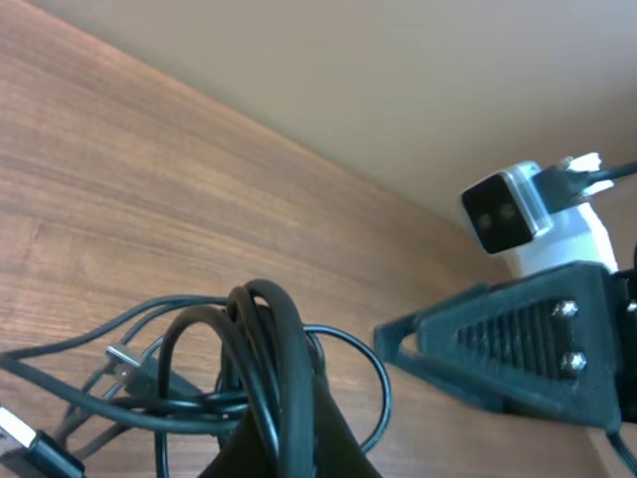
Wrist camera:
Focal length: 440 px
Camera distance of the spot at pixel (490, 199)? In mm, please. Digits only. 239
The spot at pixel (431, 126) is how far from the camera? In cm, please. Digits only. 71.8
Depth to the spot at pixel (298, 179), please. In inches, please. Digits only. 24.9
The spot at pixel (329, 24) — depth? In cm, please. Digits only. 55.0
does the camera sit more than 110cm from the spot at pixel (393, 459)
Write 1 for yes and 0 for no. 0
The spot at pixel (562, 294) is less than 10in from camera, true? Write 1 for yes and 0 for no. 1
